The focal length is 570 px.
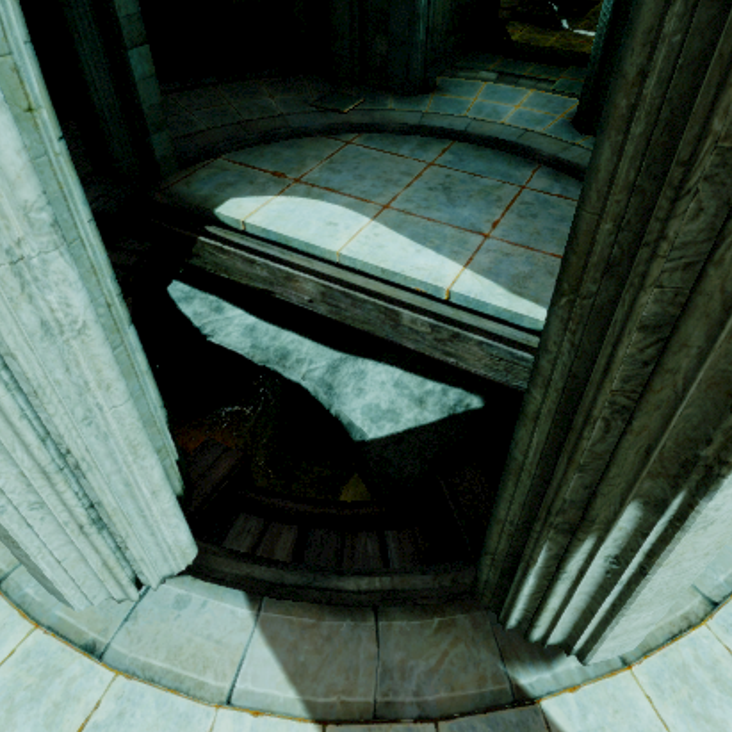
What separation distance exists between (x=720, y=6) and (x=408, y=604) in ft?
13.2

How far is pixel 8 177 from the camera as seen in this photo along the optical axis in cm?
221

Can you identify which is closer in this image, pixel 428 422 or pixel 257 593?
pixel 257 593

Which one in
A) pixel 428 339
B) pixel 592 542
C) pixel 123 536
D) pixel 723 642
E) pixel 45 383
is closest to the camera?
pixel 45 383

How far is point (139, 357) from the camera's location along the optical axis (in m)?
3.84

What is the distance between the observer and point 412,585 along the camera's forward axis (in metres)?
4.38

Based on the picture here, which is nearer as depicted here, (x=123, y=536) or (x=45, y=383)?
(x=45, y=383)

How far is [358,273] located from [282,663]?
15.8 ft

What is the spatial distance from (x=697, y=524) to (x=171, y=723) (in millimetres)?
3410

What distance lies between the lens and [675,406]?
225 centimetres

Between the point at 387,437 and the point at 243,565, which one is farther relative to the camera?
the point at 387,437

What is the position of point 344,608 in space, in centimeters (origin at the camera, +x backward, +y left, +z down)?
(-434, 15, 177)

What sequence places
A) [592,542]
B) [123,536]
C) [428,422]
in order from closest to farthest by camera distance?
1. [592,542]
2. [123,536]
3. [428,422]

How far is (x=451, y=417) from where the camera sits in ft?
25.4

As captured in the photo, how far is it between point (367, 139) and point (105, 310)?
7.81 m

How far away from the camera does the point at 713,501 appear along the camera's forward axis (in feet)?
8.22

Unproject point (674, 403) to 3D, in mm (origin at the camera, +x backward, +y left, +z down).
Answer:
(-2249, -1231, 141)

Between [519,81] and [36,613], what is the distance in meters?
12.4

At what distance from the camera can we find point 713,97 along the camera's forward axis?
151cm

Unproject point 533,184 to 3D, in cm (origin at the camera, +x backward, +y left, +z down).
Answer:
(-888, -270, -294)

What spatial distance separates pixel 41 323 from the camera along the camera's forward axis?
2655 millimetres

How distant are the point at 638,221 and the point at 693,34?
59cm

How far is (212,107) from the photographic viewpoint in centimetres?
1086
